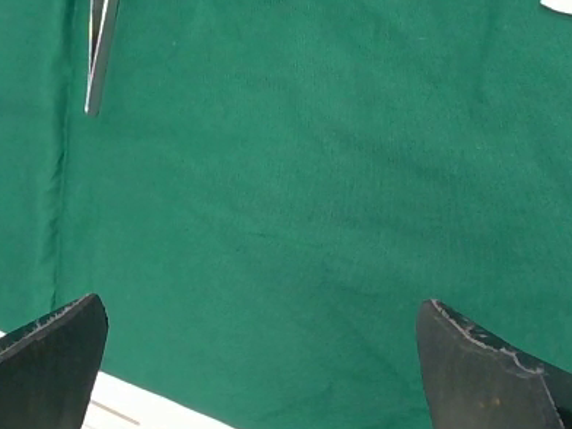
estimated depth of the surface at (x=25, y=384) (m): 0.103
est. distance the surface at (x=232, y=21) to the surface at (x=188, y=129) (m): 0.059
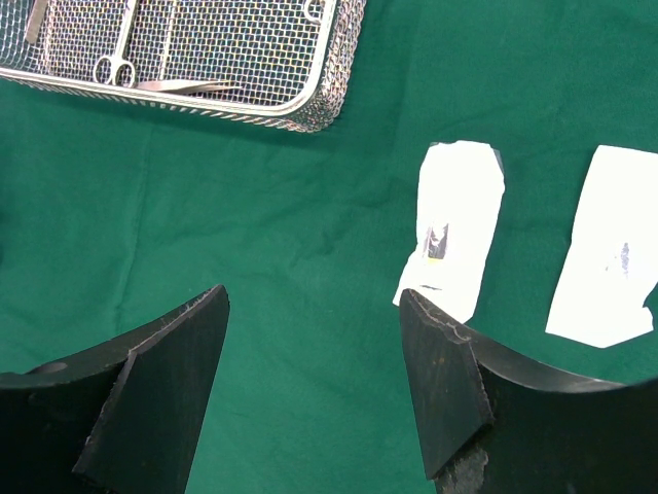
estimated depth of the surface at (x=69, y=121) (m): 0.388
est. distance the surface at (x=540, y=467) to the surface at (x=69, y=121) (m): 0.464
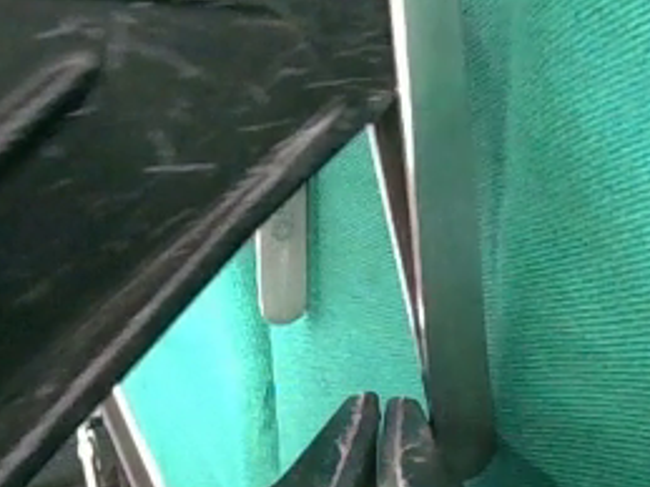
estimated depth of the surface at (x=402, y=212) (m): 0.130
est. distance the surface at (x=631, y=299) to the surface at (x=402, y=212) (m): 0.036
